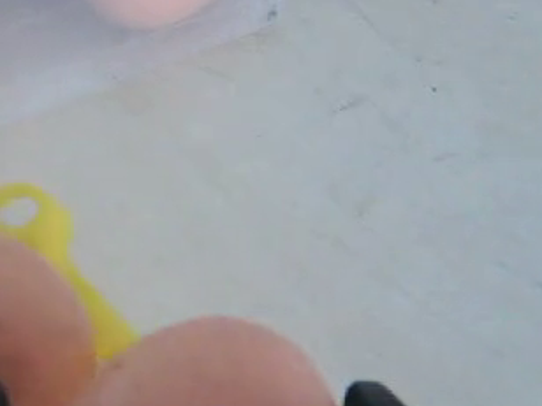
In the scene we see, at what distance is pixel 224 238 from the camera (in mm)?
222

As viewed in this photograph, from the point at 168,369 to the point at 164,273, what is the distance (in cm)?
11.6

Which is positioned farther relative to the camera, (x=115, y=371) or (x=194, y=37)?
(x=194, y=37)

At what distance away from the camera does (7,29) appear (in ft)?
0.686

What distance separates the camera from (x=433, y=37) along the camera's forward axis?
265mm

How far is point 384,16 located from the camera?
0.270 meters

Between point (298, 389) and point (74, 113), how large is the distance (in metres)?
0.160

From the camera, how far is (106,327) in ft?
0.575

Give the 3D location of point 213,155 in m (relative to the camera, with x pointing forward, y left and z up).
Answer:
(0.238, 0.016, 0.013)

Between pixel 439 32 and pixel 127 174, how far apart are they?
0.340 ft

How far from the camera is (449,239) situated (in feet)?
0.733

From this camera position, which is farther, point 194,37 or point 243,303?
point 194,37

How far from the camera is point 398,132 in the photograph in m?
0.243

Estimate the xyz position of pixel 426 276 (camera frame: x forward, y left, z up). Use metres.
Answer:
(0.217, -0.038, -0.018)

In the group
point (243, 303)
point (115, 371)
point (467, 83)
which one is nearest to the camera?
point (115, 371)

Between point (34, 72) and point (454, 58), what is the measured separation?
12.1 cm

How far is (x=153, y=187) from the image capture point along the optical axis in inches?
9.10

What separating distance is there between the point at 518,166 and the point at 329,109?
0.170 ft

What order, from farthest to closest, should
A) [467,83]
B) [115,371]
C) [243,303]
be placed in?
1. [467,83]
2. [243,303]
3. [115,371]

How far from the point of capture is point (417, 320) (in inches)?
8.26

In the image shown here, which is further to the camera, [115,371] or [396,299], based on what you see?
[396,299]

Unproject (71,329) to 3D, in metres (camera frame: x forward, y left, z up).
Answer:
(0.146, 0.034, -0.022)
